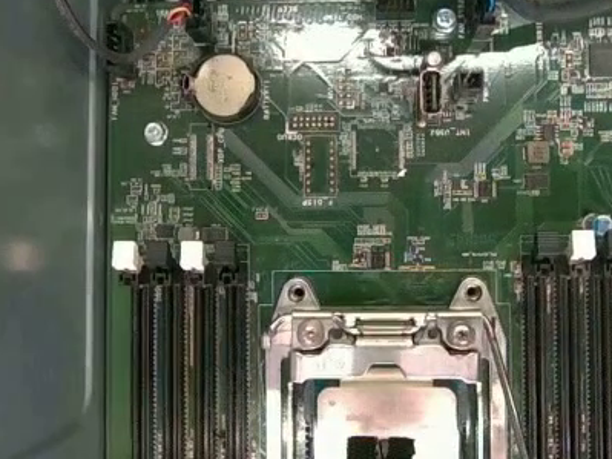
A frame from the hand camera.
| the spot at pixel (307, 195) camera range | 19.7 centimetres. |
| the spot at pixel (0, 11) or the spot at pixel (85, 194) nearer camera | The spot at pixel (0, 11). |
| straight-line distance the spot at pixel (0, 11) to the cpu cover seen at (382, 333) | 13.4 centimetres. |
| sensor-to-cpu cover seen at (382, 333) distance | 18.6 centimetres. |
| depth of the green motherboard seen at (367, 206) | 19.4 centimetres. |
